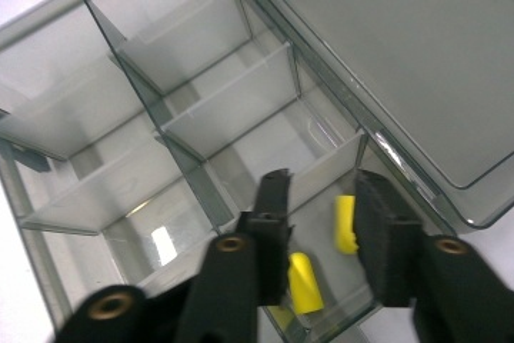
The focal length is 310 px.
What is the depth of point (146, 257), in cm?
15.1
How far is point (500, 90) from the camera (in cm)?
14.9
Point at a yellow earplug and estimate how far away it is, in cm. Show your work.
Location: (347, 246)
Endpoints: (343, 196), (346, 253)
Span in pixels = √((346 − 343)² + (253 − 196)²) = 57 px
Physical span ≈ 2.4 cm
Depth = focal length × physical span ÷ span in pixels = 310 × 2.4 ÷ 57 = 13.1 cm
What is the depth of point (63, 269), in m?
0.155
